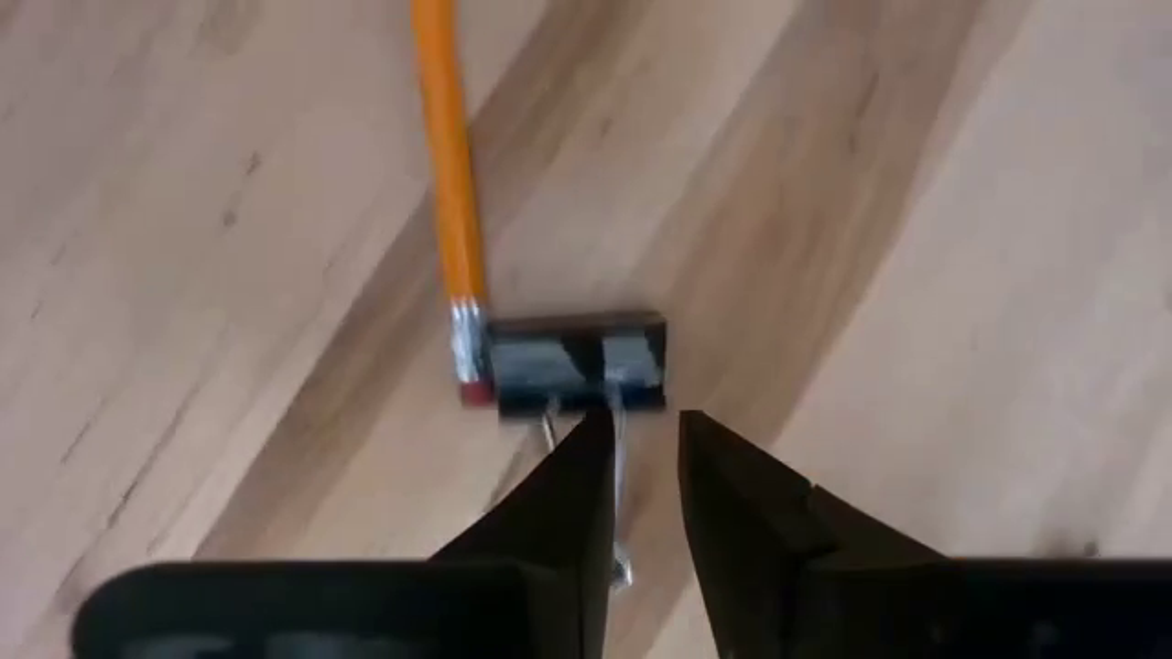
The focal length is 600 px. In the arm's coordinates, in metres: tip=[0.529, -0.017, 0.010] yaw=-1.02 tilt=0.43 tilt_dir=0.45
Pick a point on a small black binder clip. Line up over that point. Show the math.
Small black binder clip: at (577, 367)
Going straight down, the gripper lands at: (648, 427)
Offset right in the picture ≈ -0.014 m
Offset up in the picture ≈ 0.012 m
Picture right, in the arm's axes = (cos(yaw), sin(yaw)) = (cos(-1.02), sin(-1.02)) = (0.523, -0.852)
Picture up, in the arm's axes = (-sin(yaw), cos(yaw)) = (0.852, 0.523)
Move = offset right · picture right + offset up · picture up = -0.014 · (0.523, -0.852) + 0.012 · (0.852, 0.523) = (0.003, 0.018) m
Goal = tip + move = (0.529, -0.017) + (0.003, 0.018) = (0.532, 0.001) m
Distance to move = √(0.003² + 0.018²) = 0.018 m
Lined up already (within 0.02 m)? 0.018 < 0.02, so yes
